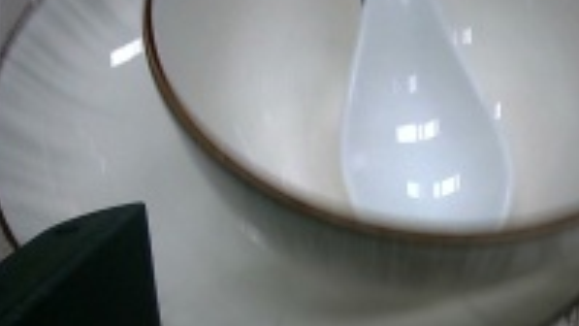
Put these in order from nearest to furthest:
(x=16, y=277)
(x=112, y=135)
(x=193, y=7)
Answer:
(x=16, y=277)
(x=193, y=7)
(x=112, y=135)

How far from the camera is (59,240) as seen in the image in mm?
81

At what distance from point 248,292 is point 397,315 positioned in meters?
0.04

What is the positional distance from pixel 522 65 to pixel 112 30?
128mm

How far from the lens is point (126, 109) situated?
0.673 feet

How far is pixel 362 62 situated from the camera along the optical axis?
157 millimetres

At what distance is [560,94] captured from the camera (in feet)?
0.51

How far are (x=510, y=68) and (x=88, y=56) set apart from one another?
126mm

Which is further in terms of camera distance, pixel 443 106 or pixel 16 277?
pixel 443 106

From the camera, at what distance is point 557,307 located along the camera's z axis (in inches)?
5.19

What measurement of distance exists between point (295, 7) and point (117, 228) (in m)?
0.10

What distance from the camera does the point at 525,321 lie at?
5.21 inches

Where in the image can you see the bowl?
(272, 152)

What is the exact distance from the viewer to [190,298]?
159 millimetres

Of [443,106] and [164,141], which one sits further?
[164,141]

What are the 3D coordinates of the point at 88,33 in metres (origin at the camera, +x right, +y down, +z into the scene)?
(-0.060, -0.039, 0.211)

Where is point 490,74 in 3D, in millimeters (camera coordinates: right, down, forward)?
(55, -24, 167)

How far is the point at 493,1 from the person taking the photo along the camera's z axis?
0.546 feet
